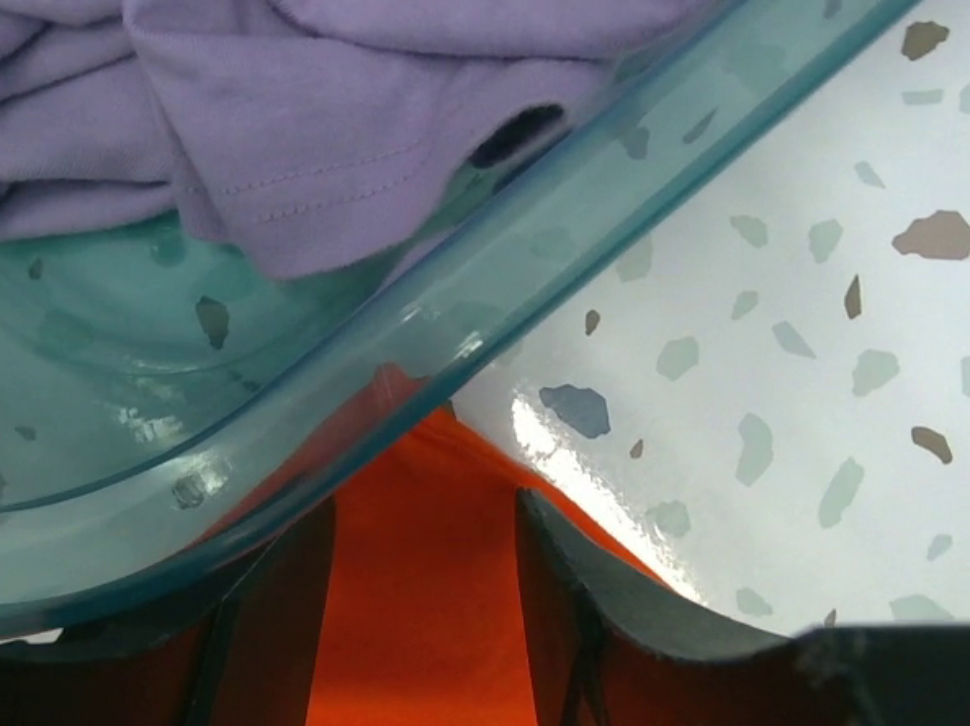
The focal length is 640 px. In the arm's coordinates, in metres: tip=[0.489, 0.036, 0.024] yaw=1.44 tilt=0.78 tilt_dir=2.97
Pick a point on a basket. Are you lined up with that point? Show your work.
Basket: at (120, 360)
Spot straight below the gripper: (421, 498)
Offset right in the picture ≈ -0.071 m
Offset up in the picture ≈ 0.032 m
Picture right, in the arm's axes = (cos(yaw), sin(yaw)) = (cos(1.44), sin(1.44)) = (0.130, 0.991)
Picture up, in the arm's axes = (-sin(yaw), cos(yaw)) = (-0.991, 0.130)
Move = offset right · picture right + offset up · picture up = -0.071 · (0.130, 0.991) + 0.032 · (-0.991, 0.130) = (-0.041, -0.066) m
New position = tip + move = (0.489, 0.036) + (-0.041, -0.066) = (0.448, -0.030) m
Length of the move = √((-0.041)² + (-0.066)²) = 0.078 m
Lined up (within 0.02 m)? 0.078 ≥ 0.02, so no
